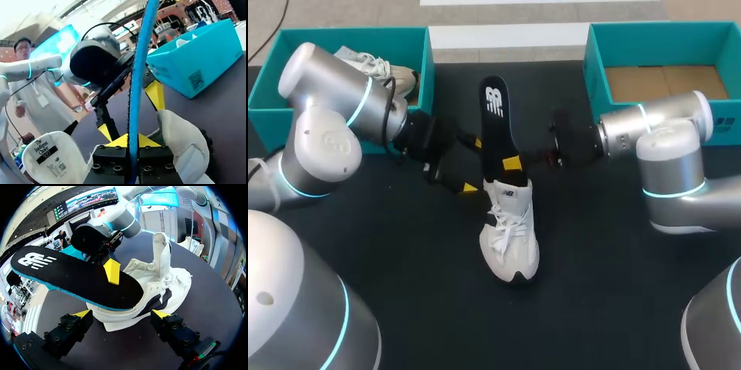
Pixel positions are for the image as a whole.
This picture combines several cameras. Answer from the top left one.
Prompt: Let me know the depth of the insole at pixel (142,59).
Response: Somewhere near 63 millimeters.

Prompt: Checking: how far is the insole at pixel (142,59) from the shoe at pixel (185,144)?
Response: roughly 84 millimeters

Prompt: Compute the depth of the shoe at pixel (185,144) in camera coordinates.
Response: Roughly 89 millimeters from the viewpoint.

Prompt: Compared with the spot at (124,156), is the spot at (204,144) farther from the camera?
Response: yes

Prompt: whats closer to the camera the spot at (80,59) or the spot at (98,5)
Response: The spot at (80,59) is closer.

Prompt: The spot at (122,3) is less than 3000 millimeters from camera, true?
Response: no

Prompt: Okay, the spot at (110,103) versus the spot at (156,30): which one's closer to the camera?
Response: The spot at (110,103) is the nearer one.

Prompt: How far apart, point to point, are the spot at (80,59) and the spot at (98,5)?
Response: Somewhere around 6605 millimeters.

